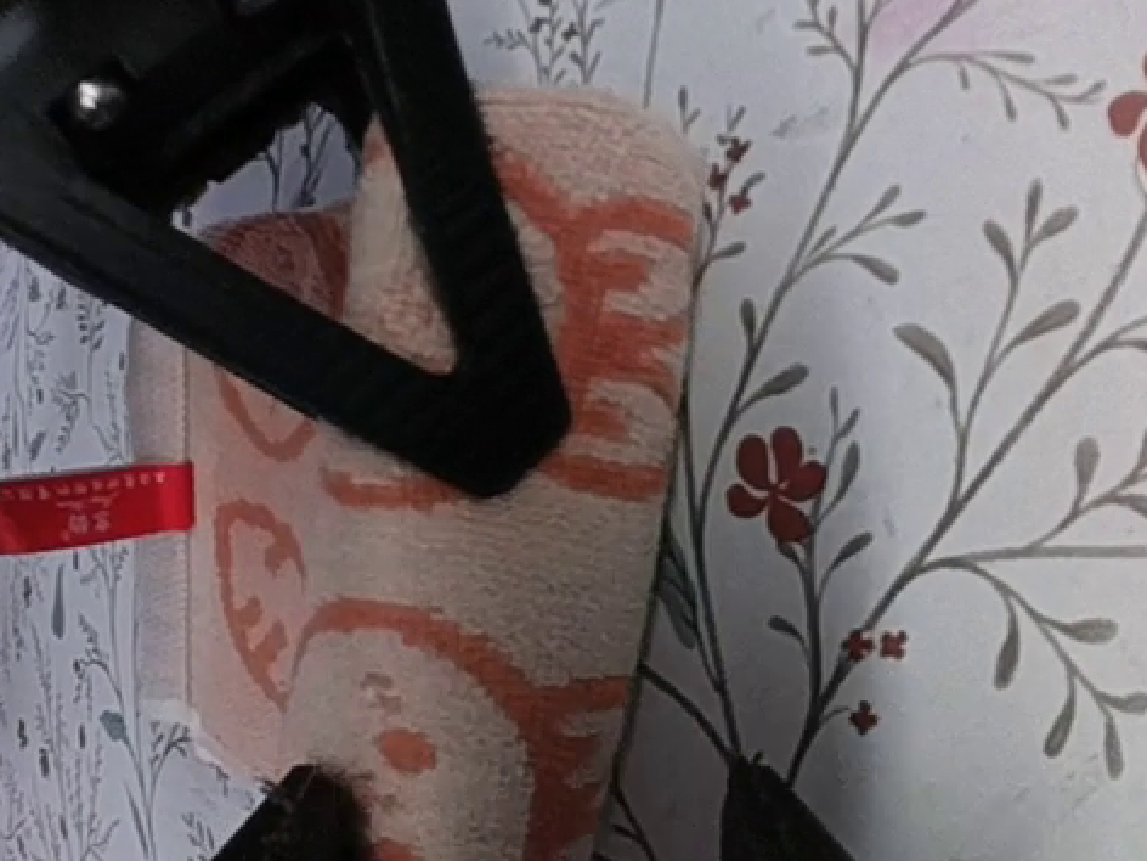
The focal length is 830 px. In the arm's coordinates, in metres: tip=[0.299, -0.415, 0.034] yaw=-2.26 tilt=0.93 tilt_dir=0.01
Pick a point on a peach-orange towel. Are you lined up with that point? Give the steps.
Peach-orange towel: at (382, 628)
Where the gripper would land, going straight down: (532, 806)
Offset right in the picture: about -0.008 m
Offset up in the picture: about 0.023 m
Picture right, in the arm's axes = (cos(yaw), sin(yaw)) = (cos(-2.26), sin(-2.26)) = (-0.636, -0.772)
Picture up, in the arm's axes = (-sin(yaw), cos(yaw)) = (0.772, -0.636)
Move = offset right * picture right + offset up * picture up = -0.008 * (-0.636, -0.772) + 0.023 * (0.772, -0.636) = (0.023, -0.008) m
New position = tip + move = (0.299, -0.415) + (0.023, -0.008) = (0.322, -0.423) m
Distance to move = sqrt(0.023^2 + (-0.008)^2) = 0.024 m
Lined up (within 0.02 m)? 0.024 >= 0.02, so no
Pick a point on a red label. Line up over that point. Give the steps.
Red label: at (42, 514)
Where the gripper would land, going straight down: (532, 806)
Offset right in the picture: about -0.101 m
Offset up in the picture: about 0.038 m
Picture right, in the arm's axes = (cos(yaw), sin(yaw)) = (cos(-2.26), sin(-2.26)) = (-0.636, -0.772)
Picture up, in the arm's axes = (-sin(yaw), cos(yaw)) = (0.772, -0.636)
Move = offset right * picture right + offset up * picture up = -0.101 * (-0.636, -0.772) + 0.038 * (0.772, -0.636) = (0.094, 0.054) m
New position = tip + move = (0.299, -0.415) + (0.094, 0.054) = (0.393, -0.361) m
Distance to move = sqrt(0.094^2 + 0.054^2) = 0.108 m
Lined up before the move (within 0.02 m)? 0.108 >= 0.02, so no
